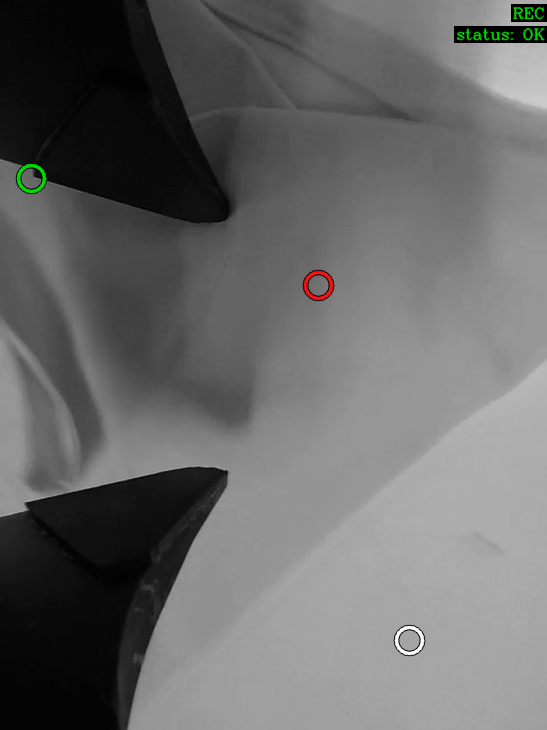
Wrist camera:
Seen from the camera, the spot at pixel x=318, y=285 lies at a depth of 0.15 m.
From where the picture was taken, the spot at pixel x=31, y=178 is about 0.16 m away.
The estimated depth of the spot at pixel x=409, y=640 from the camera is 0.20 m.
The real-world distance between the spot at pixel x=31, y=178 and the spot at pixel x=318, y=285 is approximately 0.11 m.
